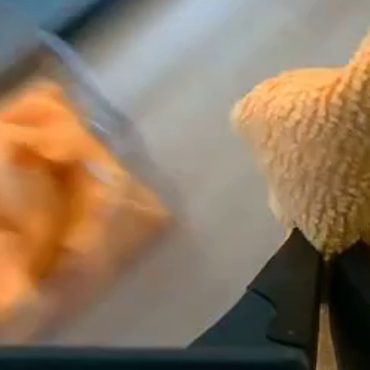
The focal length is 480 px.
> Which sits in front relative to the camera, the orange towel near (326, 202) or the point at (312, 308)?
the point at (312, 308)
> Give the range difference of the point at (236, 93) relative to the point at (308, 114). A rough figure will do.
28 cm
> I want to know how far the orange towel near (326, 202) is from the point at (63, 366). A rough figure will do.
7 cm
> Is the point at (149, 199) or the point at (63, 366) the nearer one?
the point at (63, 366)
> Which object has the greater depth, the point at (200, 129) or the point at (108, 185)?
the point at (200, 129)
